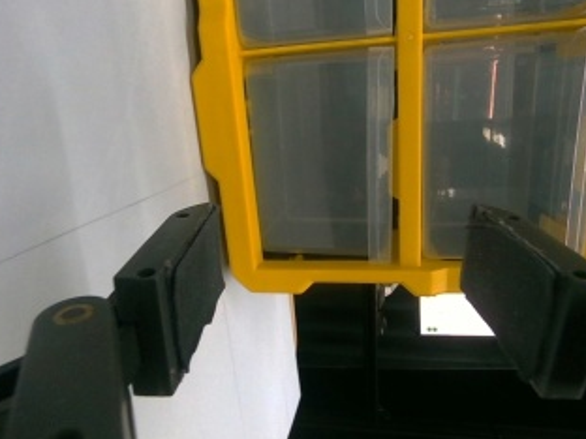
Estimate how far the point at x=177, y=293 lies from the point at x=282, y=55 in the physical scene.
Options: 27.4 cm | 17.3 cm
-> 17.3 cm
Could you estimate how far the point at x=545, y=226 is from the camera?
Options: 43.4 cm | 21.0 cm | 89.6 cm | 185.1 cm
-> 21.0 cm
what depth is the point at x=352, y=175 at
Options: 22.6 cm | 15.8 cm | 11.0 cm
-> 22.6 cm
